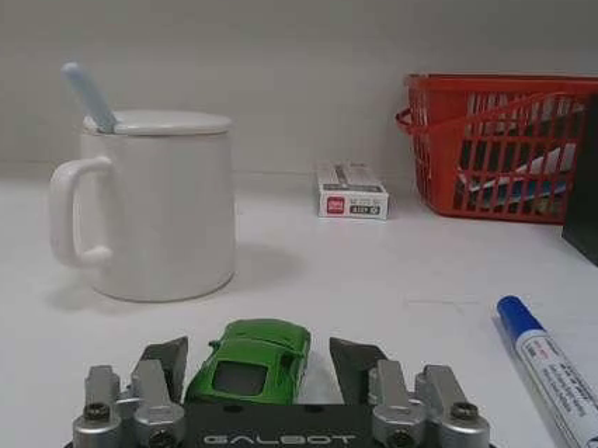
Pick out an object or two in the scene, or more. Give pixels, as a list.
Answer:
- car (243, 372)

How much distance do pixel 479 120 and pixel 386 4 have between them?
0.649ft

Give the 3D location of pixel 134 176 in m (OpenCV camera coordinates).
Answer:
(-0.083, -0.024, 0.269)

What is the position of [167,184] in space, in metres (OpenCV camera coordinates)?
(-0.067, -0.020, 0.274)

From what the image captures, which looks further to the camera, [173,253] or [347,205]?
[347,205]

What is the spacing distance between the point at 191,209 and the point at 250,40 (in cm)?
36.5

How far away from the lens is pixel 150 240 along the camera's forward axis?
0.279m

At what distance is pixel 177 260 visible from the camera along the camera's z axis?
28.8cm

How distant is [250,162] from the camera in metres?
0.631

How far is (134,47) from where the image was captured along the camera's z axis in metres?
0.606

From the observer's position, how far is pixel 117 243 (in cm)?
27.8

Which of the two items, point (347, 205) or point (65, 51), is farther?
point (65, 51)

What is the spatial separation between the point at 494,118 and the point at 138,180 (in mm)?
298

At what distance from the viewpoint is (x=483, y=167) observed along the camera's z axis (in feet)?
1.533

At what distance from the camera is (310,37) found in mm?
591

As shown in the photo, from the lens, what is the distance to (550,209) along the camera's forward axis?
473 mm

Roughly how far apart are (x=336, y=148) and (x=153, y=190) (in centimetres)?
37.7
